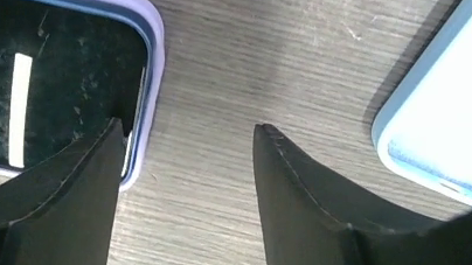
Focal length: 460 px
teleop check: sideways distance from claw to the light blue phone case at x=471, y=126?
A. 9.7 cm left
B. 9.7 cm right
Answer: B
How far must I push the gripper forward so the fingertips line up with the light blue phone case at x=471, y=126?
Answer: 0.5 cm
